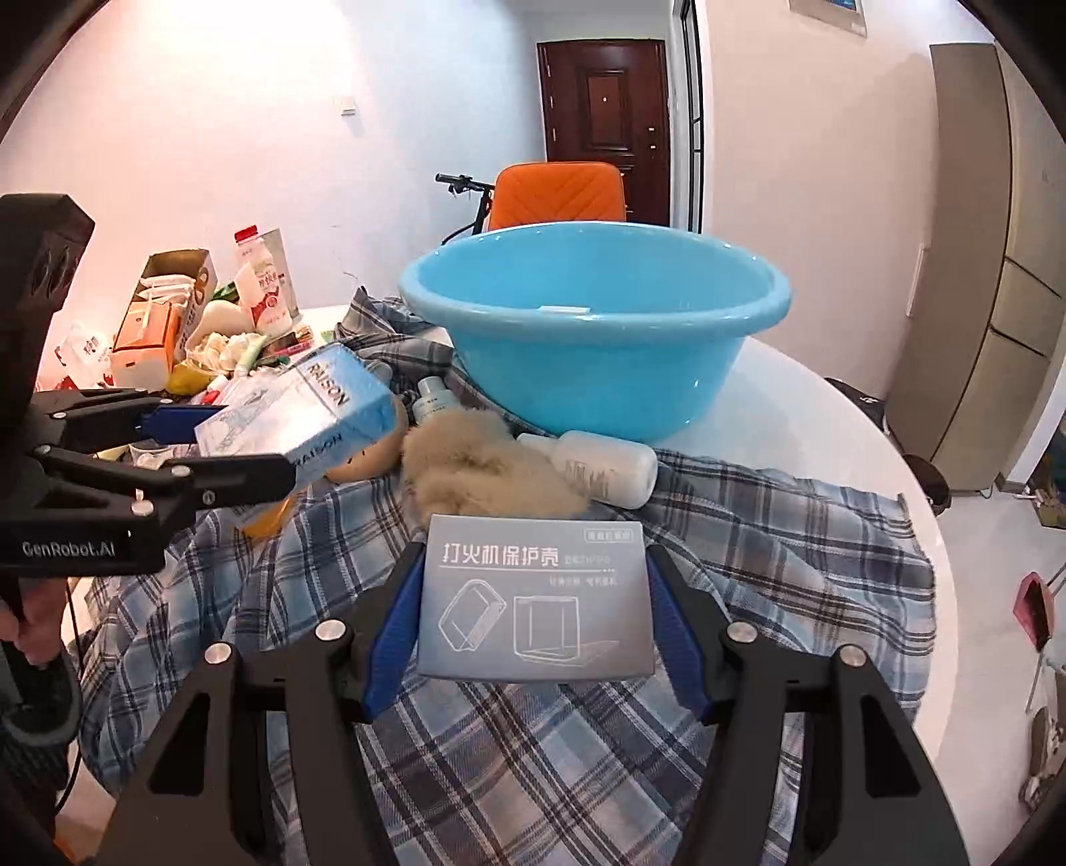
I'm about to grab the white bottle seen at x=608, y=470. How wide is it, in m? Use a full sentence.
The real-world width of the white bottle seen at x=608, y=470 is close to 0.034 m.
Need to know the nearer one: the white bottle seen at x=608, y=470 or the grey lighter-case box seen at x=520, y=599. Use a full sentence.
Of the white bottle seen at x=608, y=470 and the grey lighter-case box seen at x=520, y=599, the lower depth value goes to the grey lighter-case box.
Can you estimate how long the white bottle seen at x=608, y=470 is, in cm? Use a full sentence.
In real life, the white bottle seen at x=608, y=470 is about 6.8 cm long.
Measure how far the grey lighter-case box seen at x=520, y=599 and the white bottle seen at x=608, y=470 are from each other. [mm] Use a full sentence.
The grey lighter-case box seen at x=520, y=599 and the white bottle seen at x=608, y=470 are 137 mm apart.
